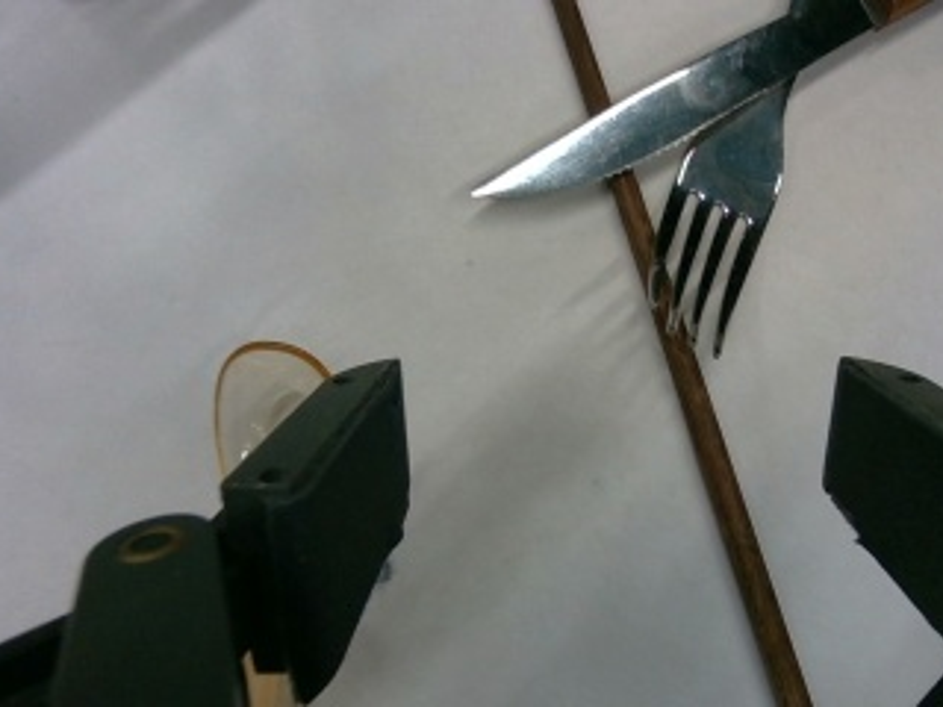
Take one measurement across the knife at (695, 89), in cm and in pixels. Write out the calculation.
True span ~ 1.3 cm
Endpoints: (684, 69), (713, 121)
Span in the image = sqrt((713 - 684)**2 + (121 - 69)**2) = 60 px
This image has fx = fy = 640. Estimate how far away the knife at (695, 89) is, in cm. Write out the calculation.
Distance = focal length * true span / span in the image = 640 * 1.3 / 60 = 13.9 cm
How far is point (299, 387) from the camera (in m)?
0.14
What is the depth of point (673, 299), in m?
0.15
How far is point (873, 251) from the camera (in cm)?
15.5
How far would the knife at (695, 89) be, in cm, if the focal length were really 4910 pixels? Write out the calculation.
Distance = focal length * true span / span in the image = 4910 * 1.3 / 60 = 106.4 cm
